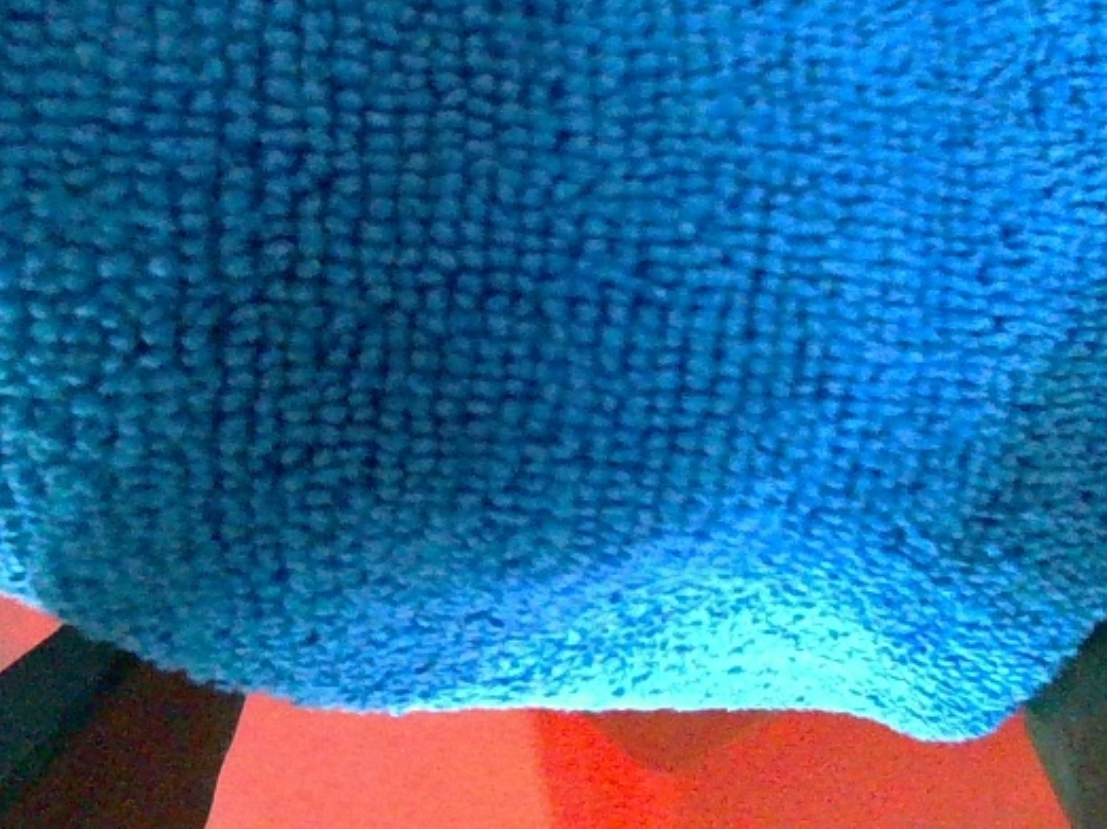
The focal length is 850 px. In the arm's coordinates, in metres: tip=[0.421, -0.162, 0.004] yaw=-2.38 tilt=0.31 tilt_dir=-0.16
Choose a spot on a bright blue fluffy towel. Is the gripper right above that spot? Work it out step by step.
Bright blue fluffy towel: at (493, 236)
Going straight down, the gripper lands at: (601, 520)
Error right in the picture: about -0.006 m
Error up in the picture: about 0.039 m
Picture right, in the arm's axes = (cos(yaw), sin(yaw)) = (cos(-2.38), sin(-2.38)) = (-0.724, -0.690)
Picture up, in the arm's axes = (-sin(yaw), cos(yaw)) = (0.690, -0.724)
Move = error right * picture right + error up * picture up = -0.006 * (-0.724, -0.690) + 0.039 * (0.690, -0.724) = (0.031, -0.024) m
Target = tip + move = (0.421, -0.162) + (0.031, -0.024) = (0.452, -0.186) m
Distance to move = sqrt(0.031^2 + (-0.024)^2) = 0.039 m
Lined up (within 0.02 m)? 0.039 >= 0.02, so no
